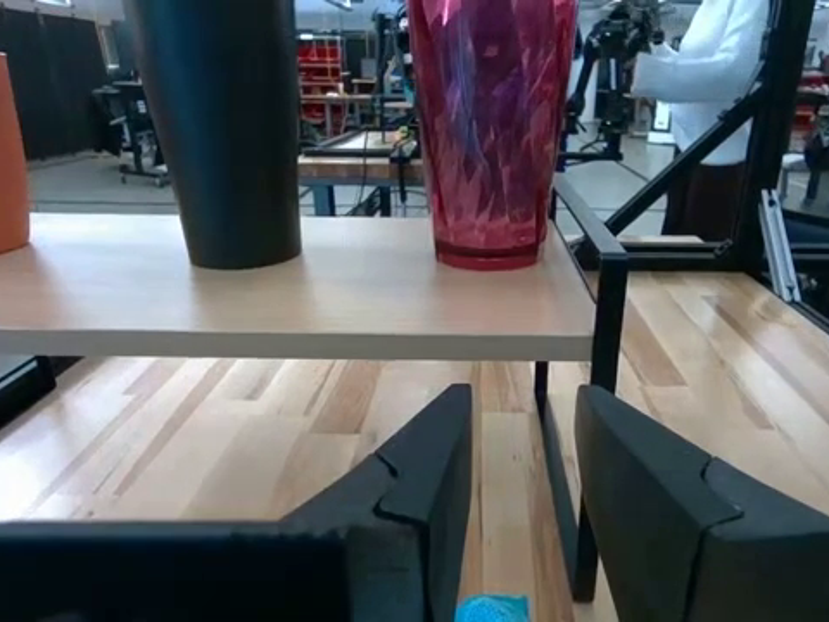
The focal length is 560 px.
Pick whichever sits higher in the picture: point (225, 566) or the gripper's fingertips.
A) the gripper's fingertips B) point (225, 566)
A
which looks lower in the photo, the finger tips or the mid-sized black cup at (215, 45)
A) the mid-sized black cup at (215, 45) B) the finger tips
B
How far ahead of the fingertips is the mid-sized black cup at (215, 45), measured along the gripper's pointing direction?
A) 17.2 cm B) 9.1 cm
A
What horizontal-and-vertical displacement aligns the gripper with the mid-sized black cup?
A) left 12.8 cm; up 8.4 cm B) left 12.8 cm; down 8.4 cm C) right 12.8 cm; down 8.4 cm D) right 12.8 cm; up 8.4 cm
A
